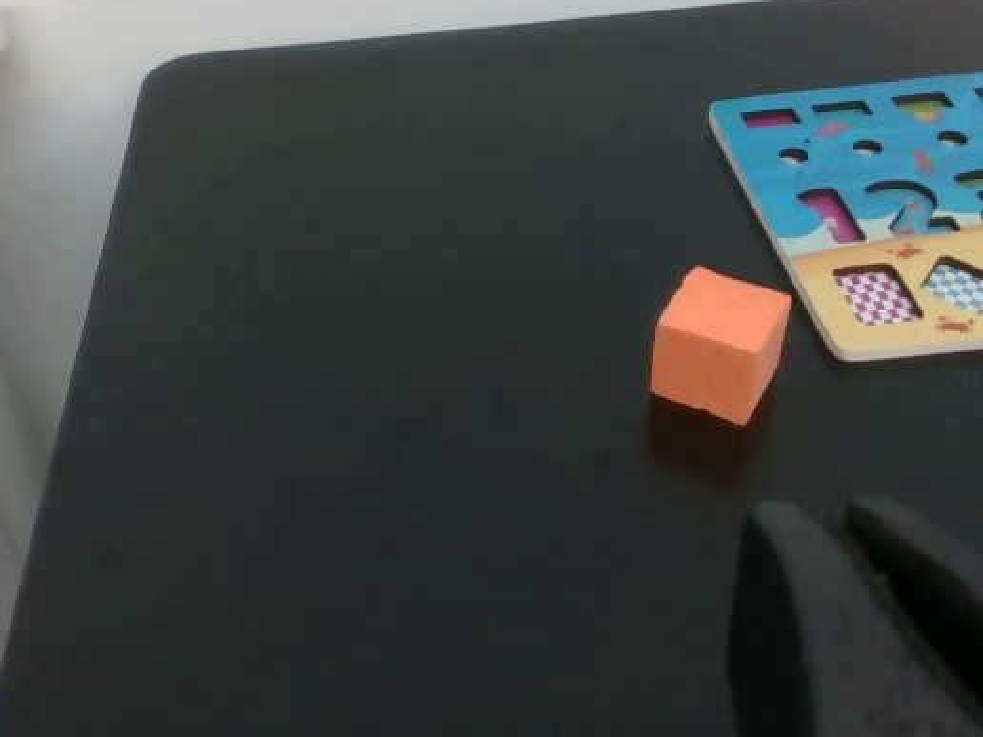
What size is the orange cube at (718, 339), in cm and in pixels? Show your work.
Actual size: about 4.8 cm
Opposite edges: (697, 406), (737, 281)
Size in pixels = sqrt((737 - 697)^2 + (406 - 281)^2) = 131 px
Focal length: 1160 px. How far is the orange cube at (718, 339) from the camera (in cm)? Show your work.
Depth = focal length * actual size / size in pixels = 1160 * 4.8 / 131 = 42.5 cm
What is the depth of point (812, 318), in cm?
45.9
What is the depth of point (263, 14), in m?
0.679
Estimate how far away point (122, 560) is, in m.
0.395
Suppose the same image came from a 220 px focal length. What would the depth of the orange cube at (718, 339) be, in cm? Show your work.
Depth = focal length * actual size / size in pixels = 220 * 4.8 / 131 = 8.1 cm
